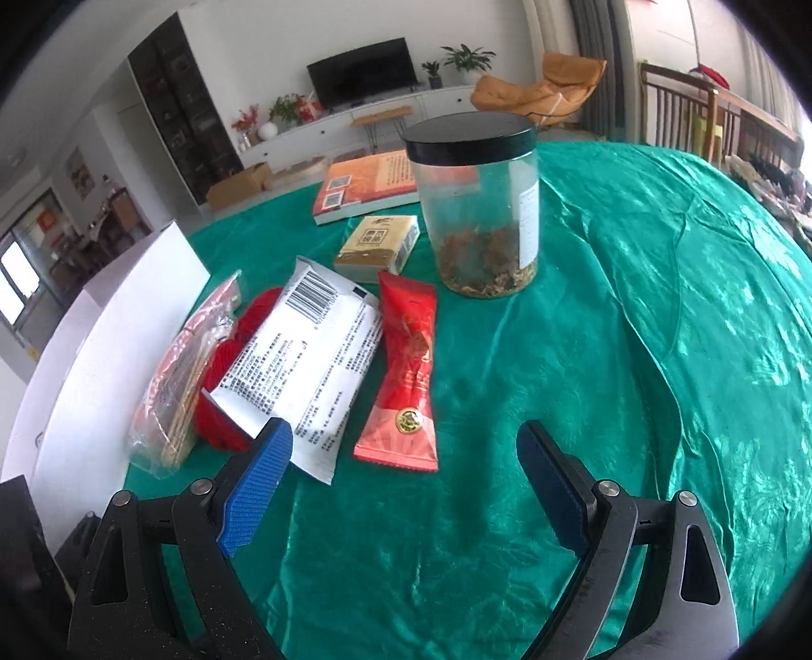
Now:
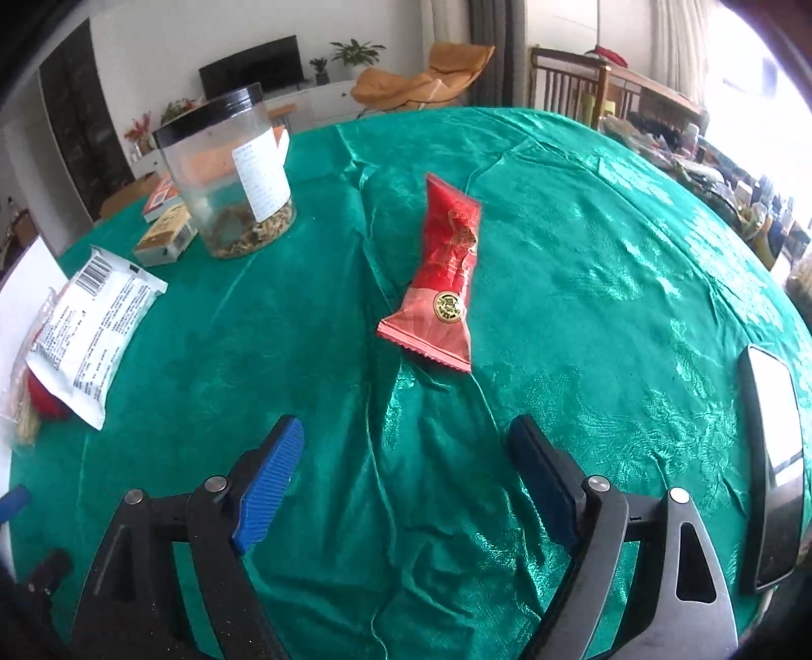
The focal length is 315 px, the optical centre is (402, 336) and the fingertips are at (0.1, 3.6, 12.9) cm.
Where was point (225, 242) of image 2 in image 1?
[464, 277]
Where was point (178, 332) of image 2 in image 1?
[439, 378]
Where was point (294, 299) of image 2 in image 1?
[575, 361]
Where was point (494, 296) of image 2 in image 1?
[715, 377]
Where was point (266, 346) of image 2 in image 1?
[563, 412]
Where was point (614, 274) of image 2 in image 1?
[775, 361]
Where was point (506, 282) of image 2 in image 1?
[720, 364]
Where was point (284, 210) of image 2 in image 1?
[536, 257]
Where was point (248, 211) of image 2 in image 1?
[509, 255]
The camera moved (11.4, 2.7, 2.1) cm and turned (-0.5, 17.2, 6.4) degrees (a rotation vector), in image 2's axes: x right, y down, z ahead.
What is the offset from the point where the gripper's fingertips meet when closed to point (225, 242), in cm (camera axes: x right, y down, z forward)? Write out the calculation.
Same point in image 1: (464, 277)
Lens distortion: too large to triangulate
Estimated depth: about 20.1 cm
Right of the camera: about -13.2 cm
Down from the camera: about -7.0 cm
Offset = (right, down, depth) - fingertips = (-13.2, -7.0, 20.1) - (0.1, 3.6, 12.9) = (-13.3, -10.6, 7.2) cm
Would the fingertips close on that exact spot? no
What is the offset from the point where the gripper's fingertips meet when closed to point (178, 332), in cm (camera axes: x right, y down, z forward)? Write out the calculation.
Same point in image 1: (439, 378)
Lens distortion: too large to triangulate
Estimated depth: about 16.8 cm
Right of the camera: about -14.6 cm
Down from the camera: about -0.3 cm
Offset = (right, down, depth) - fingertips = (-14.6, -0.3, 16.8) - (0.1, 3.6, 12.9) = (-14.7, -3.9, 3.9) cm
Would the fingertips close on that exact spot? no
